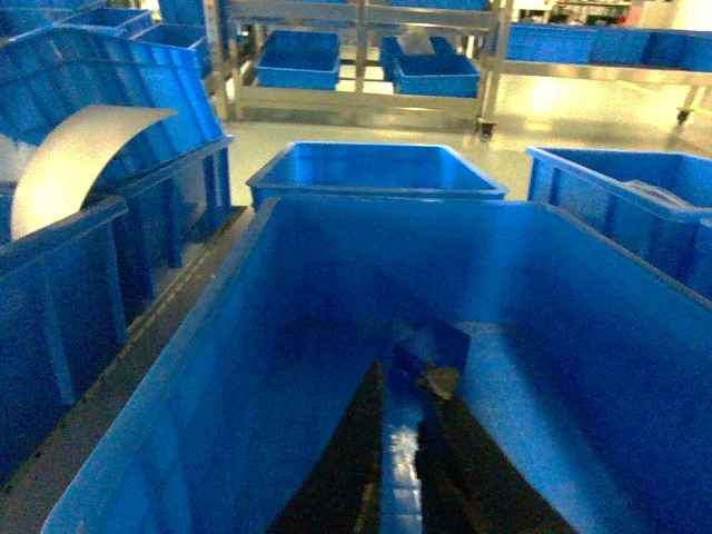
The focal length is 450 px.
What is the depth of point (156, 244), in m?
0.598
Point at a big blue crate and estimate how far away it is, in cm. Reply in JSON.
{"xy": [352, 169], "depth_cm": 94.0}
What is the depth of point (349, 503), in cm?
6.1
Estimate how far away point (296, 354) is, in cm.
49.2
